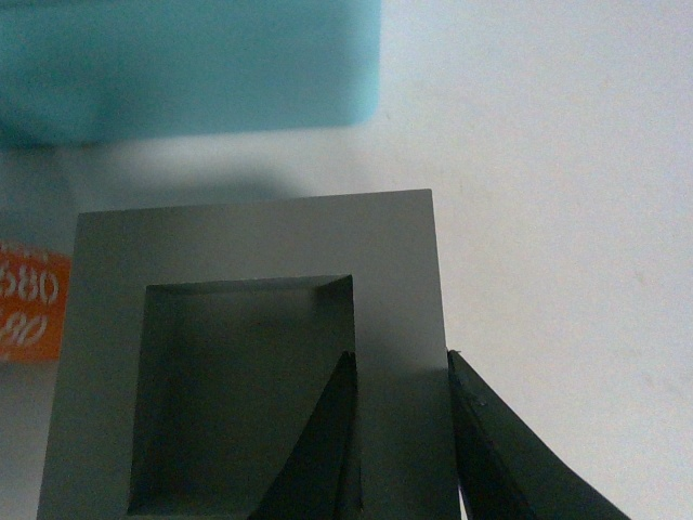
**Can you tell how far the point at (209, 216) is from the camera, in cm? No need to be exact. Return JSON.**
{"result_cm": 10}

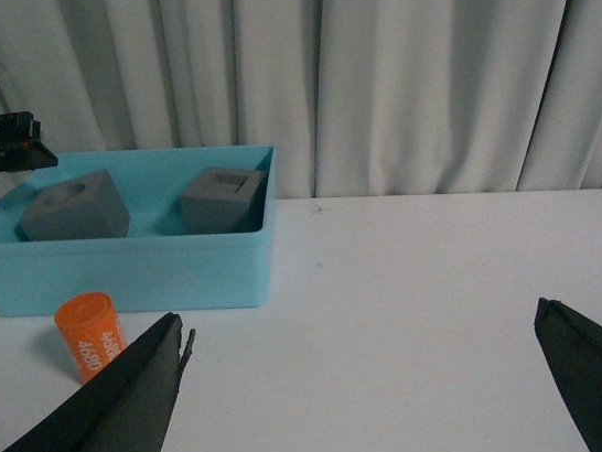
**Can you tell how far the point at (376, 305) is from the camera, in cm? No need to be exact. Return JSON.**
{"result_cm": 49}

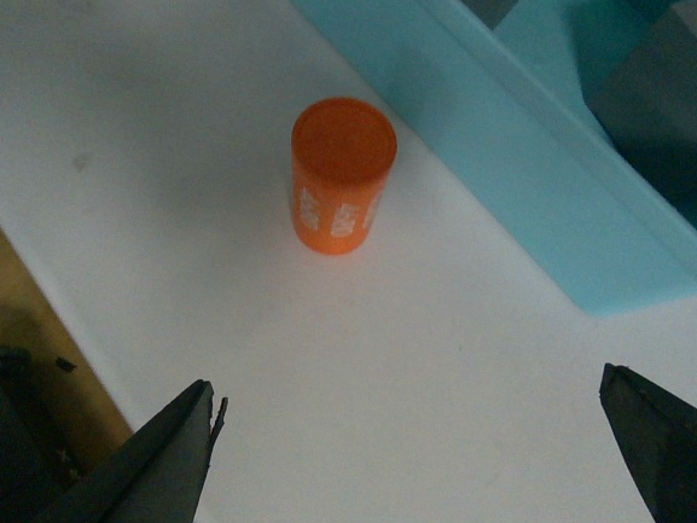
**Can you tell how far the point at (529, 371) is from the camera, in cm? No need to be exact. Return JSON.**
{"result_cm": 27}

